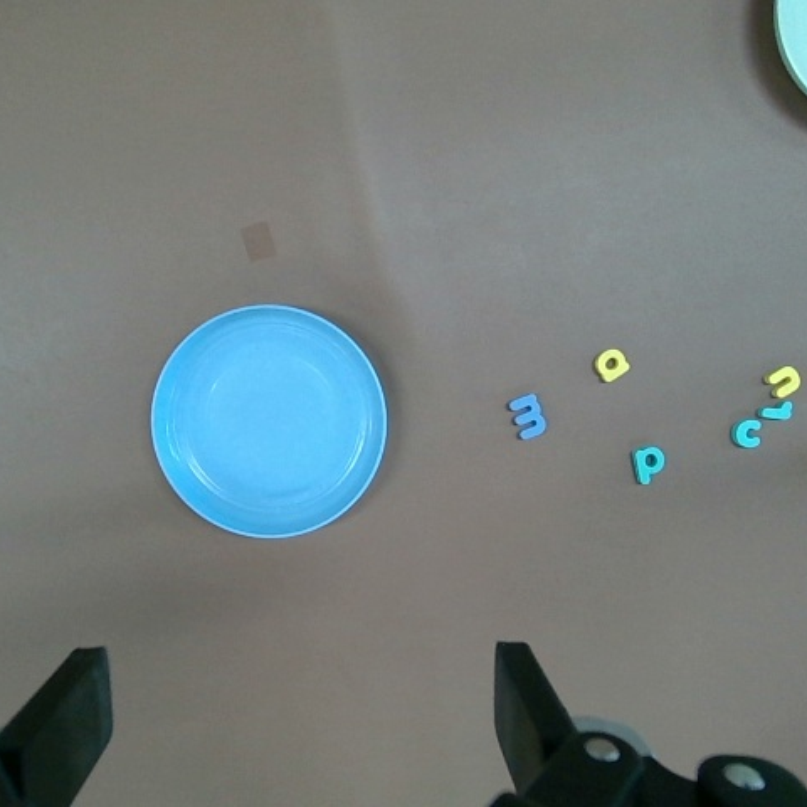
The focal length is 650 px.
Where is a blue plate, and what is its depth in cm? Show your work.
Pixel: (268, 411)
Endpoints: (152, 421), (385, 421)
Span in the image = 385 - 152 = 233 px
Real span ~ 19.7 cm
Distance from the camera = focal length * real span / span in the image = 650 * 19.7 / 233 = 55.0 cm
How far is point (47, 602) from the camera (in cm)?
59.0
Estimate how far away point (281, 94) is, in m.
0.544
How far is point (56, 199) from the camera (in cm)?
55.2
